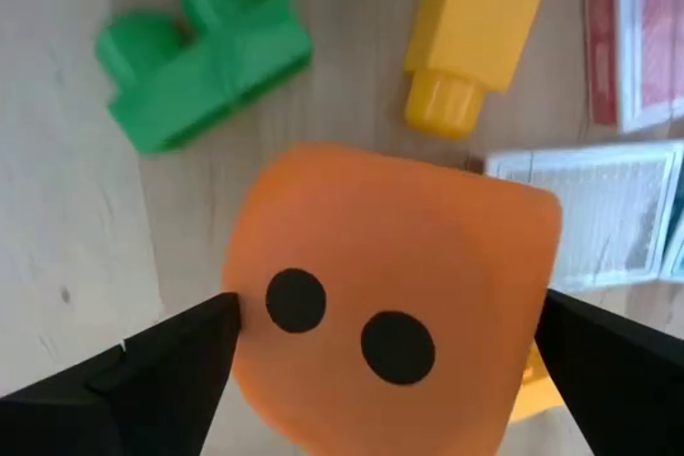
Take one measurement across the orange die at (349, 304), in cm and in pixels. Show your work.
Physical size ≈ 7.5 cm
Edge pixels: (223, 276), (531, 345)
Size in pixels = √((531 − 223)² + (345 − 276)²) = 316 px
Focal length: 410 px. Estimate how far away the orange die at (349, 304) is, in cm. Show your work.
Depth = focal length × physical size ÷ size in pixels = 410 × 7.5 ÷ 316 = 9.7 cm
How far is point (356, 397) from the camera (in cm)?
9.5
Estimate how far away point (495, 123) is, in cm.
16.9
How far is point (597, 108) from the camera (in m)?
0.17
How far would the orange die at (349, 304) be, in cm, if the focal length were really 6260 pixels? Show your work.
Depth = focal length × physical size ÷ size in pixels = 6260 × 7.5 ÷ 316 = 148.6 cm
